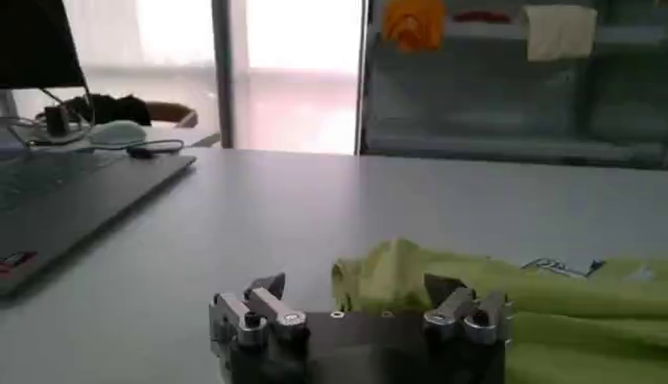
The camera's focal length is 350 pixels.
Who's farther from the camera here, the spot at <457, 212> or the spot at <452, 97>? spot at <452, 97>
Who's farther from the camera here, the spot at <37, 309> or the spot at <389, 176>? spot at <389, 176>
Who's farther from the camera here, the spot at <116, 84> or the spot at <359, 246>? spot at <116, 84>
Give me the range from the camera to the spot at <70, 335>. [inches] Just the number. 7.9
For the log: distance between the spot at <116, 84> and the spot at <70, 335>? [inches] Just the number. 77.7
